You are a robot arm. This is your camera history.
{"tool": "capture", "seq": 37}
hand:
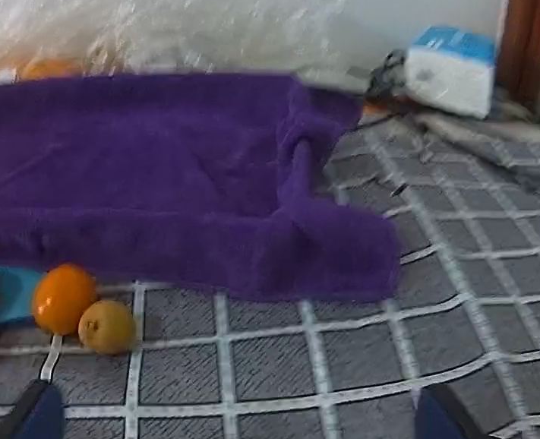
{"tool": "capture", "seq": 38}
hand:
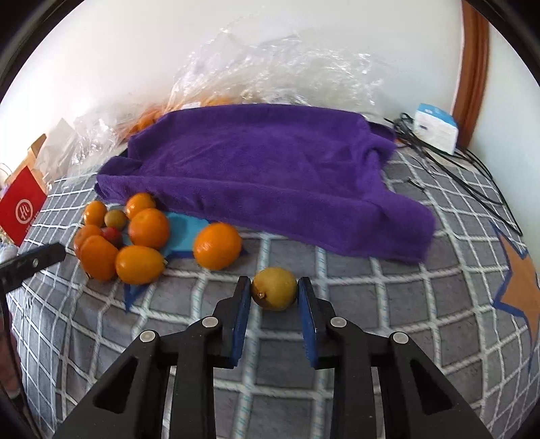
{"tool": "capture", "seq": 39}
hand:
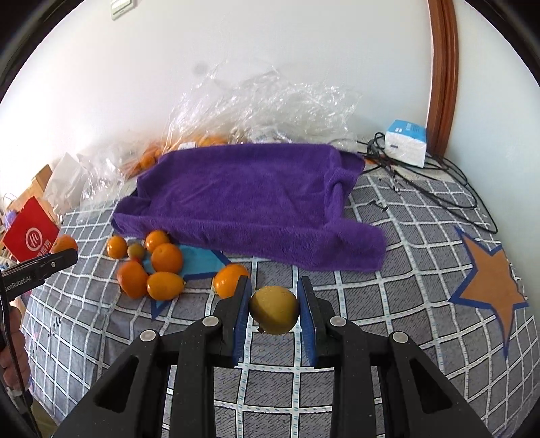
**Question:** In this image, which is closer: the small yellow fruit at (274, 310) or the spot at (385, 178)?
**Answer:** The small yellow fruit at (274, 310).

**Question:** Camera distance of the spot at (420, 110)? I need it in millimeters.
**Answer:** 386 mm.

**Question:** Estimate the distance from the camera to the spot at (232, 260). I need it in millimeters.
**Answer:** 227 mm.

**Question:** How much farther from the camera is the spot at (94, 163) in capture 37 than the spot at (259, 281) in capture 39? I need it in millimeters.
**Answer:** 124 mm.

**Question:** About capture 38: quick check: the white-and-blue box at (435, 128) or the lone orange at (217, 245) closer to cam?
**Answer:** The lone orange.

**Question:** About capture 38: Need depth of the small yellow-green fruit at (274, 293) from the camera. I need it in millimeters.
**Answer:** 108 mm.

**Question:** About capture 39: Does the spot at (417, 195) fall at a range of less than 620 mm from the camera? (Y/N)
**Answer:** Y.

